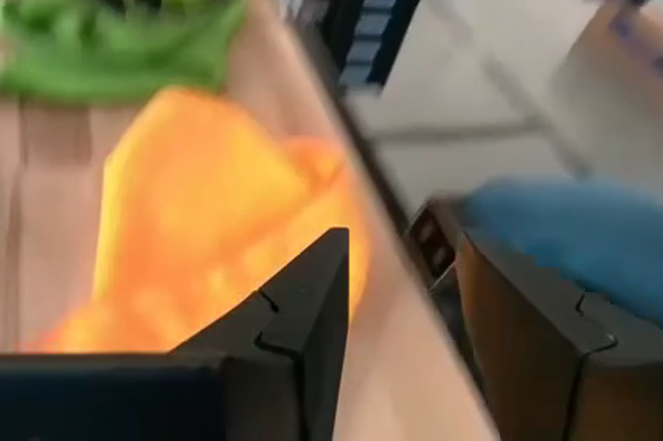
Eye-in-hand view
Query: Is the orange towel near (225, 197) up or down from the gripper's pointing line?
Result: down
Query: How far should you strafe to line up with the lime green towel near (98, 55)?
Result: left by 19.8 cm
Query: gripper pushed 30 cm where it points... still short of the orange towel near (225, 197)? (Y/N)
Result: N
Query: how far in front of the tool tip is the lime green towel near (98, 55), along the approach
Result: 25.8 cm
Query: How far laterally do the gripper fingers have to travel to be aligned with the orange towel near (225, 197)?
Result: left by 8.5 cm
